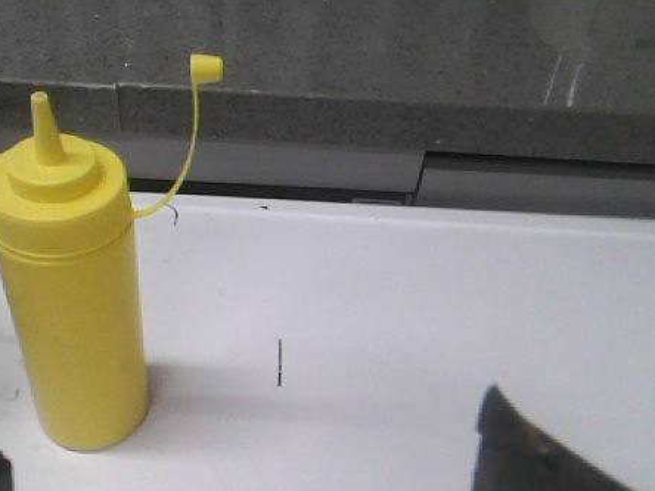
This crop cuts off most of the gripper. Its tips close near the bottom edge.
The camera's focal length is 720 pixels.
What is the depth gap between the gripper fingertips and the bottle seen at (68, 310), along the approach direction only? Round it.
Approximately 19 centimeters
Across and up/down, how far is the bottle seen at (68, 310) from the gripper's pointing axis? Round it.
Left: 7 centimeters / down: 5 centimeters
